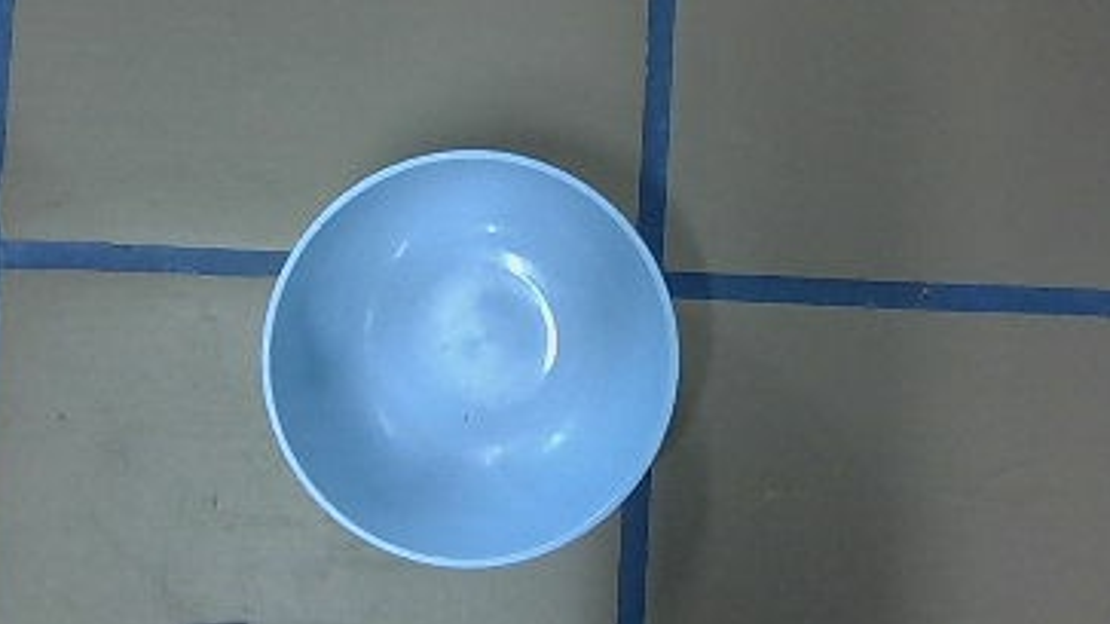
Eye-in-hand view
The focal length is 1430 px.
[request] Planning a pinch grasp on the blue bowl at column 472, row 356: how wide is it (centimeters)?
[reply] About 13.8 centimeters, judging by the image.
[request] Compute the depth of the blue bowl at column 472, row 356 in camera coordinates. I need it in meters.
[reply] Depth: 0.505 meters.
